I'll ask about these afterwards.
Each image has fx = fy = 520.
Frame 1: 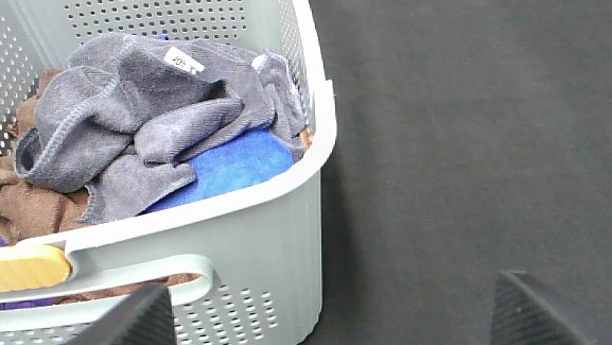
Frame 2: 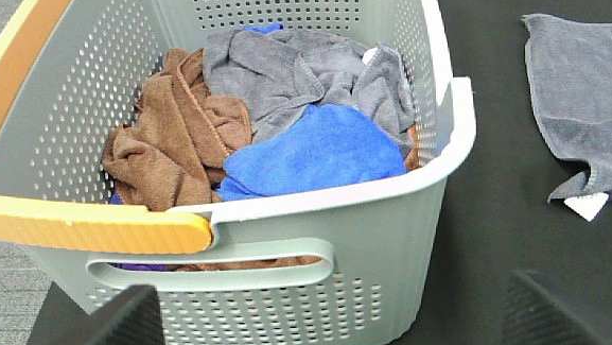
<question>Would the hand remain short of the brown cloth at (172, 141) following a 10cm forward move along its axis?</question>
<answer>yes</answer>
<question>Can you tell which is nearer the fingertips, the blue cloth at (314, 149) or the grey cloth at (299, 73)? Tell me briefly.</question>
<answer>The blue cloth is nearer.</answer>
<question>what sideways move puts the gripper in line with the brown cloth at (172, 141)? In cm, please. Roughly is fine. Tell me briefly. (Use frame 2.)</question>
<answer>Maybe 12cm left.</answer>
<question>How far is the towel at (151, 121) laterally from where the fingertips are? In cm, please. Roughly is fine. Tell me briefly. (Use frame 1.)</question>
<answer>13cm left, roughly.</answer>
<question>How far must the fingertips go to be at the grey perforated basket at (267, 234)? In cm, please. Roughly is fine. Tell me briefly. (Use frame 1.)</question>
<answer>roughly 13cm</answer>
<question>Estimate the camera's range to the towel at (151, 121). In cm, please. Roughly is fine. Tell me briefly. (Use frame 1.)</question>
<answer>About 40cm from the camera.</answer>
